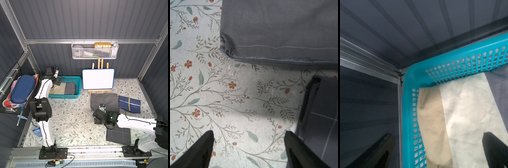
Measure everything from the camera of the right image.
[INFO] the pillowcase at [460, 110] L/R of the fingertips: right
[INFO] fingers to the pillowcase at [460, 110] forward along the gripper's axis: 10 cm
